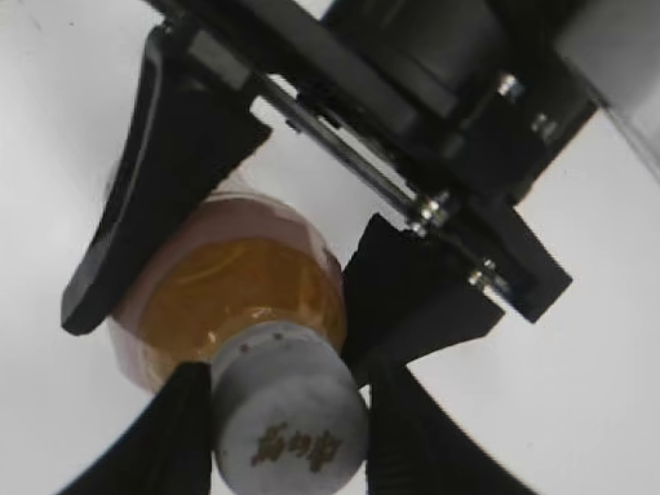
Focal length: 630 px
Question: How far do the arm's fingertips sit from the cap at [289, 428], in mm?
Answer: It's 13 millimetres.

